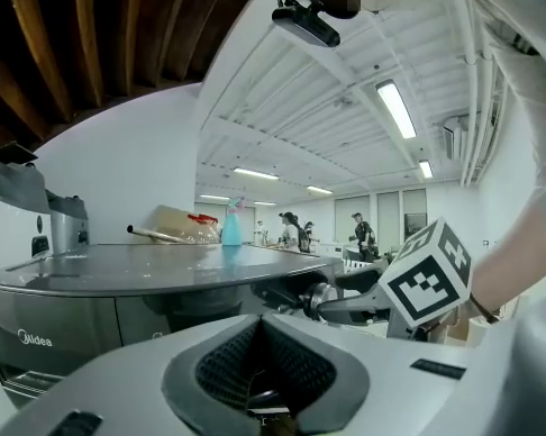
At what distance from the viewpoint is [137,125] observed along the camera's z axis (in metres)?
1.188

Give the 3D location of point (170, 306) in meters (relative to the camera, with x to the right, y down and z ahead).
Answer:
(-0.097, 0.083, 0.132)

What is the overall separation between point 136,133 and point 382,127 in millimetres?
3459

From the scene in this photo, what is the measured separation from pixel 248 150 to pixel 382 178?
3810mm

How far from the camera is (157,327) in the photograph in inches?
4.76

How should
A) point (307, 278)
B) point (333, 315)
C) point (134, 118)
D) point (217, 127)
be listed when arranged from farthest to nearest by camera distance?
point (217, 127)
point (134, 118)
point (307, 278)
point (333, 315)

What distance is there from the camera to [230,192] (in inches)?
216.73

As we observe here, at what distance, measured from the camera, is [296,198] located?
5.524 meters

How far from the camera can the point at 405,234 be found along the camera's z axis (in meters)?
4.785

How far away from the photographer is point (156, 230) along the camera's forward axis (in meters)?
1.185

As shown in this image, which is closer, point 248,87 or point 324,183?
point 248,87

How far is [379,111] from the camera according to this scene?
1869 mm

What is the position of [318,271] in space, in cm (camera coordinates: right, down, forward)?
(7.8, 8.9, 27.4)

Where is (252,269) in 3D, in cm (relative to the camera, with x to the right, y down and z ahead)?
(-3.0, 7.4, 23.8)

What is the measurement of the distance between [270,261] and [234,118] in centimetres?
280.7

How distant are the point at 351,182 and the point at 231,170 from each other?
3.523m

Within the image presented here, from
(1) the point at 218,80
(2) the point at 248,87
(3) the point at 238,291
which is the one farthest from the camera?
(2) the point at 248,87

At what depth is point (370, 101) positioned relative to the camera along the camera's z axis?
1694 millimetres

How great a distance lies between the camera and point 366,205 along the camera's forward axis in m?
5.094

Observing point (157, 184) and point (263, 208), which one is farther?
point (263, 208)

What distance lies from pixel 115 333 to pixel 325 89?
8.583 feet

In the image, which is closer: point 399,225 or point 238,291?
point 238,291

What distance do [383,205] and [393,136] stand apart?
3278mm
